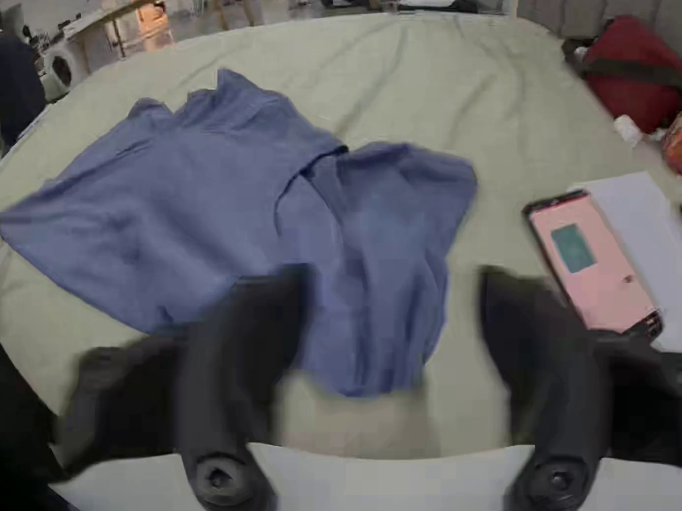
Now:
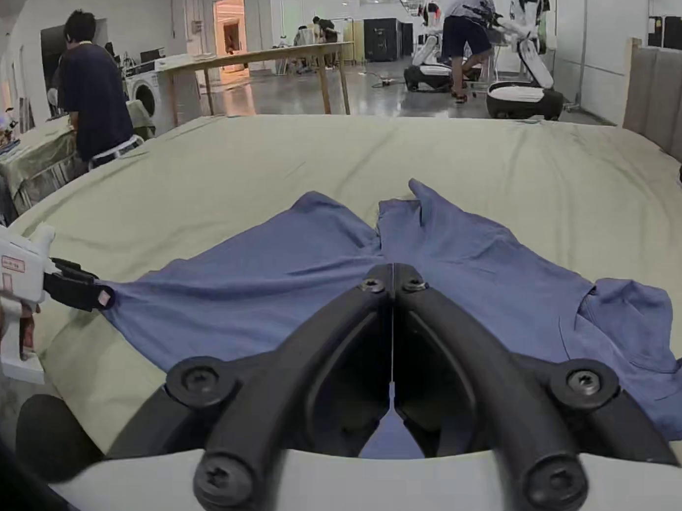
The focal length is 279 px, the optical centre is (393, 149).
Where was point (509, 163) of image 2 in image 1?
[346, 46]
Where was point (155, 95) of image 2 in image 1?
[69, 63]
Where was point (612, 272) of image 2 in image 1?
[394, 136]
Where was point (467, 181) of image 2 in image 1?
[287, 65]
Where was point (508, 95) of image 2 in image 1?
[415, 0]
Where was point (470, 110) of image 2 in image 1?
hidden
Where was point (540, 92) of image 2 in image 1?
out of view
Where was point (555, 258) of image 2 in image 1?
[328, 123]
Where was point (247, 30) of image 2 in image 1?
out of view
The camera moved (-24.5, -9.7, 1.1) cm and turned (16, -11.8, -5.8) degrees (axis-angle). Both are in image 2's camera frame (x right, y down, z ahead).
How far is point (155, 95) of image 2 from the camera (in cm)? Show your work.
In image 1: (69, 63)
Lens distortion: too large to triangulate
Estimated depth ≈ 197.8 cm
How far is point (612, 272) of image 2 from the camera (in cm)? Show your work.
In image 1: (394, 136)
Lens distortion: too large to triangulate
Estimated depth ≈ 29.1 cm
